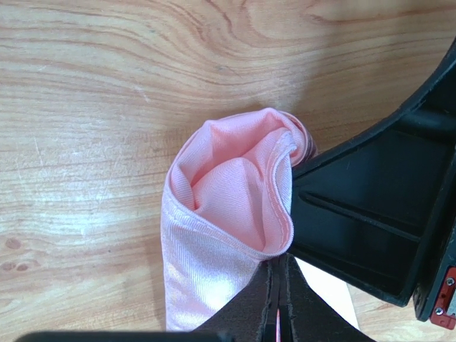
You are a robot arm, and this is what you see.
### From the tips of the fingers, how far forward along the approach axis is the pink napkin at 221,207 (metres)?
0.017 metres

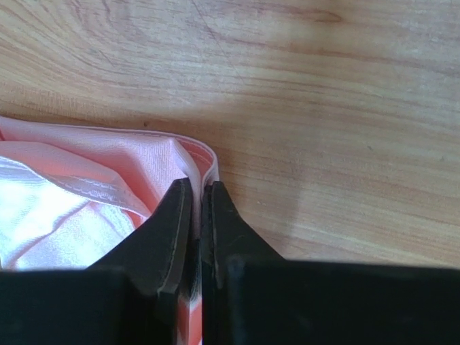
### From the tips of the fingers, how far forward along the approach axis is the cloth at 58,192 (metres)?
0.020 metres

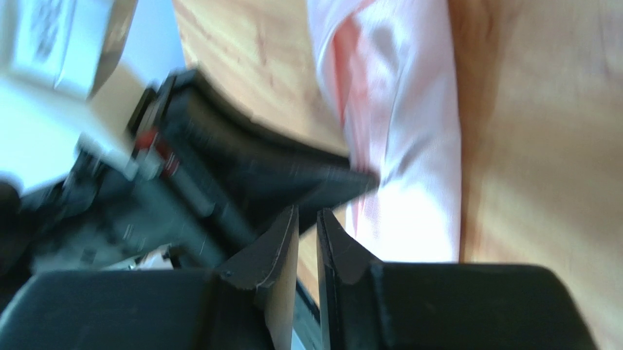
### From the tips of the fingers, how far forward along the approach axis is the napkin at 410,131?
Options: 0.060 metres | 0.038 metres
0.038 metres

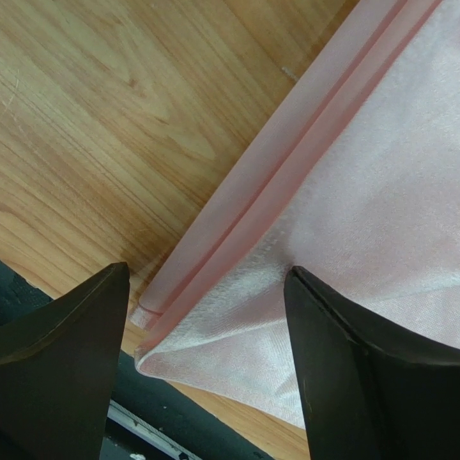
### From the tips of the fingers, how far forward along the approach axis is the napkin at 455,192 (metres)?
0.023 metres

